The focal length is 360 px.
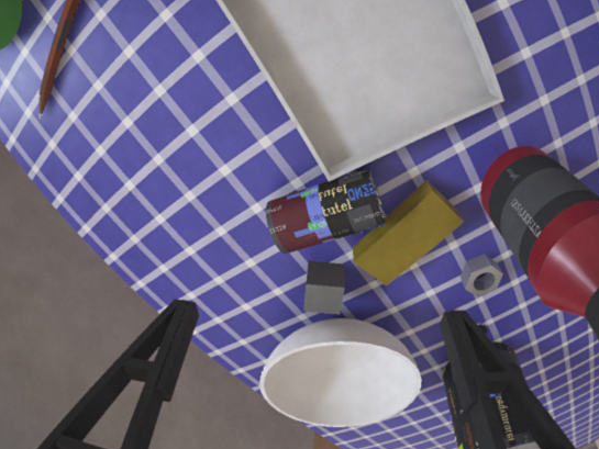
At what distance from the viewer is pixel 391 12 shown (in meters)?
0.158

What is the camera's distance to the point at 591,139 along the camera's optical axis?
179 mm

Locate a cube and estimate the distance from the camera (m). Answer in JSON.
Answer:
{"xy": [324, 288], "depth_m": 0.226}

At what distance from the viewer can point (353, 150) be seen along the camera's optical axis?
20.0 centimetres

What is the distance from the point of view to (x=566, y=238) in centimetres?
12.4

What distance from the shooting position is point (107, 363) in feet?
1.738

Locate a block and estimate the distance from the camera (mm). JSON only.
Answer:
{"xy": [407, 234], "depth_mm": 211}

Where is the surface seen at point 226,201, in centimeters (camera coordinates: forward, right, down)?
(22.7, -4.6, -1.5)

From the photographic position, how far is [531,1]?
0.472 ft

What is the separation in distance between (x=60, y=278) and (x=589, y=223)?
681 millimetres

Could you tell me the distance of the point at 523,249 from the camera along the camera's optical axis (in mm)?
152

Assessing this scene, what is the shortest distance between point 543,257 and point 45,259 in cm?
66.7

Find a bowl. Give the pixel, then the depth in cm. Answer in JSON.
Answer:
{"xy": [340, 374], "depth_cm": 30.2}

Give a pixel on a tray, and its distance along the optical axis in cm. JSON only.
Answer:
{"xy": [361, 52], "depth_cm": 17.1}

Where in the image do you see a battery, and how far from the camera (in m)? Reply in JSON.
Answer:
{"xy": [324, 212], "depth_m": 0.190}

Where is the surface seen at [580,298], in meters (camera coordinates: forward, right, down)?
(0.118, 0.118, 0.031)

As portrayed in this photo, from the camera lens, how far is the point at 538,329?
0.271 meters

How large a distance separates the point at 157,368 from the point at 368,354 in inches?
9.77

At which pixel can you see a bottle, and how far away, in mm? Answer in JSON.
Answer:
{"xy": [566, 242], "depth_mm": 124}

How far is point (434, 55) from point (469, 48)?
0.020 m
